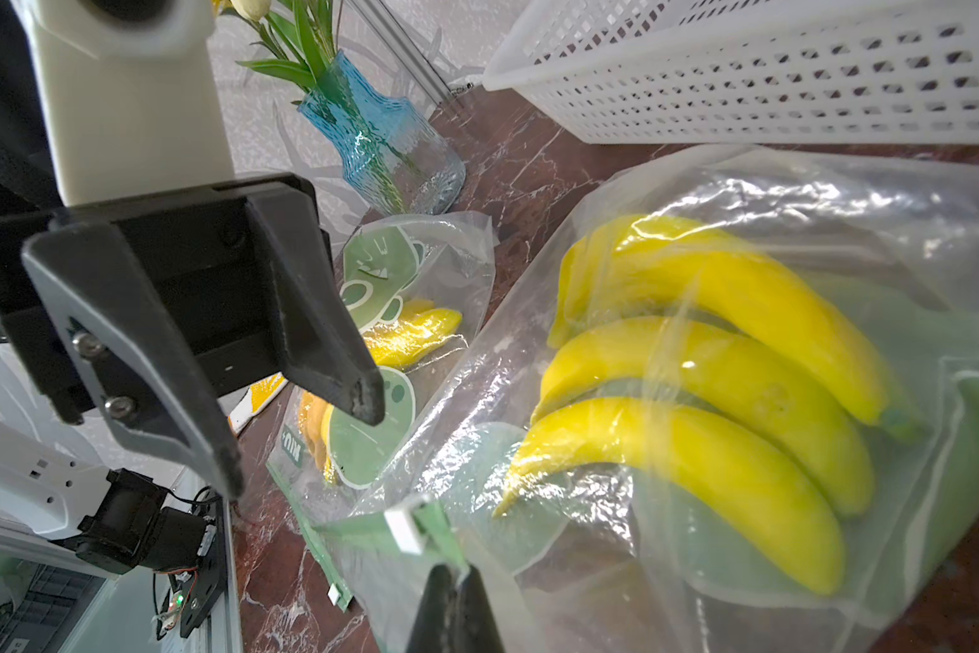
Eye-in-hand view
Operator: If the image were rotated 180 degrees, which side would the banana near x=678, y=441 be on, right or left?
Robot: Left
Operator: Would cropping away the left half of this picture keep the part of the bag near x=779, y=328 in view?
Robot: Yes
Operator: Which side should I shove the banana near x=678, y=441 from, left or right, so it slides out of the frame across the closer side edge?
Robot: Left
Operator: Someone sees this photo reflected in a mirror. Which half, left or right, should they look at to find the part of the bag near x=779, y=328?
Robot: Left
